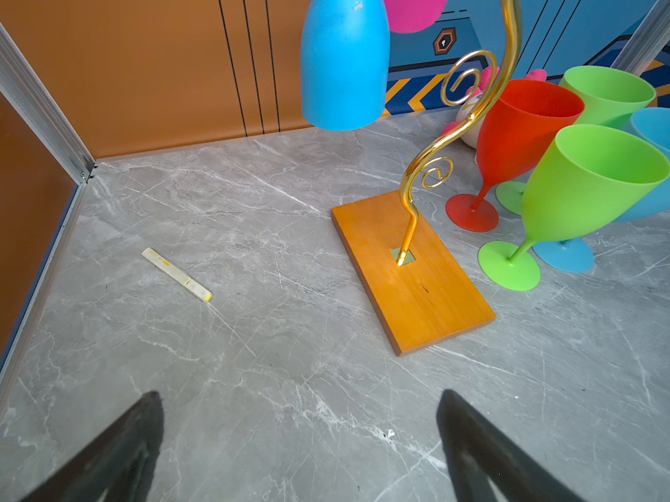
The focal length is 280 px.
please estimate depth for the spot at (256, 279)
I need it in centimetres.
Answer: approx. 37 cm
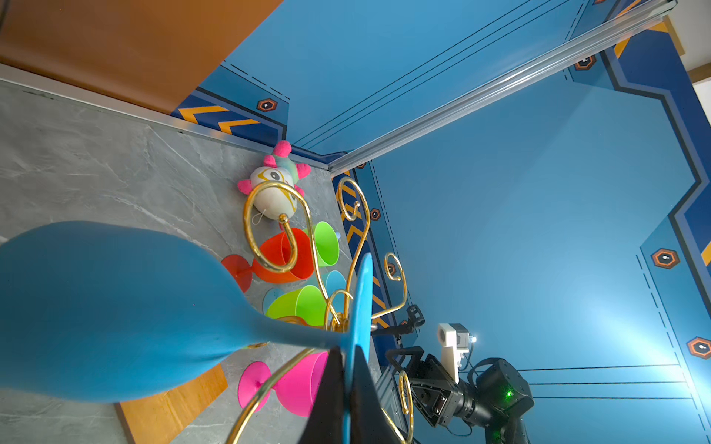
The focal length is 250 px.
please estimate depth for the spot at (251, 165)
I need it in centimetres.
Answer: approx. 61 cm
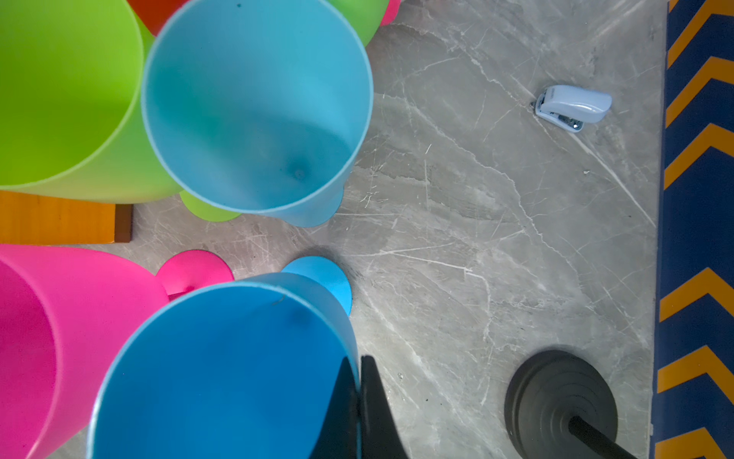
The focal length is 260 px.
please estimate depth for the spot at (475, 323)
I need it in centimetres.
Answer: approx. 27 cm
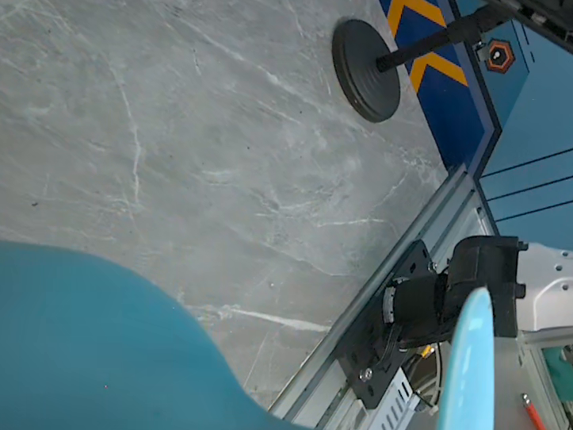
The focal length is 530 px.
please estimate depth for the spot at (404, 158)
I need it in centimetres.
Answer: approx. 65 cm
